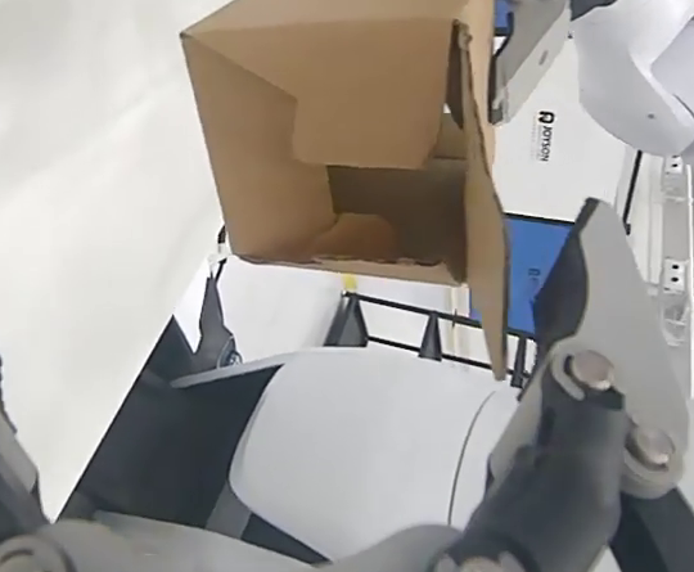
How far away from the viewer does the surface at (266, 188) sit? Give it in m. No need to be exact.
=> 0.19 meters.
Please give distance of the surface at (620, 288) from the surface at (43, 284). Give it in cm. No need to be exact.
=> 28 centimeters.
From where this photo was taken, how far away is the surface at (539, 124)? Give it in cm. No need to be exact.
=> 375 centimeters.
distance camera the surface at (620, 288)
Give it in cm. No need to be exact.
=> 11 centimeters.
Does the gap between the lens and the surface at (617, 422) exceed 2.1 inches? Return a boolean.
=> True
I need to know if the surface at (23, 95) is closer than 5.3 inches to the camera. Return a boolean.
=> False
